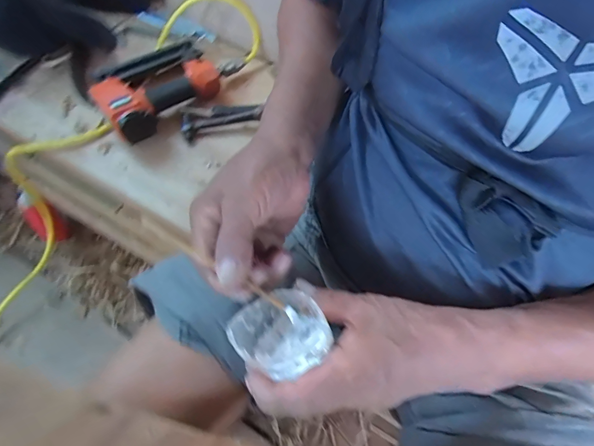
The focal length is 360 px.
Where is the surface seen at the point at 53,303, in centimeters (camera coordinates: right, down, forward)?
(-50.1, 16.6, 74.0)

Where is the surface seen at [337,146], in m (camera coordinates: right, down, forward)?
(0.036, -0.068, 0.322)

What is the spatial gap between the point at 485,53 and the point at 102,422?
0.307 meters

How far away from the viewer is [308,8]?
0.319 meters

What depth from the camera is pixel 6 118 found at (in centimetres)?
59.1

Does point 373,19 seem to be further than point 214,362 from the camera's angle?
No

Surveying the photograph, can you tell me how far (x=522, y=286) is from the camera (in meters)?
0.247

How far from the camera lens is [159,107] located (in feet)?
1.905

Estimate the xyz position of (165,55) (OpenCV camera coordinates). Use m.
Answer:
(-0.231, -0.296, 0.636)

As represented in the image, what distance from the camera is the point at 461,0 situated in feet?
0.555

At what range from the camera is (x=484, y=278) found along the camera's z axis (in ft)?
0.824

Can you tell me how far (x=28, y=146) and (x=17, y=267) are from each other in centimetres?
37.8

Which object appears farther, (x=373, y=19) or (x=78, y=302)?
(x=78, y=302)

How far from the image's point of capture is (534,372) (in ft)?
0.769

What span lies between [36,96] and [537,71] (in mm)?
741

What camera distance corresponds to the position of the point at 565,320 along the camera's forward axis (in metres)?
0.230

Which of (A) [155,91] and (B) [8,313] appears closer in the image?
(A) [155,91]

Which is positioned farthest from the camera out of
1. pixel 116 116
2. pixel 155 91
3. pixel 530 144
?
pixel 155 91

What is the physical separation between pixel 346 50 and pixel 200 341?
244 mm

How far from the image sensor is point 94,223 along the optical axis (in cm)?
72.6

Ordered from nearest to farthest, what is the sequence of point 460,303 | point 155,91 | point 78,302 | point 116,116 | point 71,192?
point 460,303
point 116,116
point 155,91
point 71,192
point 78,302

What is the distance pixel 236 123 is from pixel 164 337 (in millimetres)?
394

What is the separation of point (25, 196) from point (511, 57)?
2.897ft
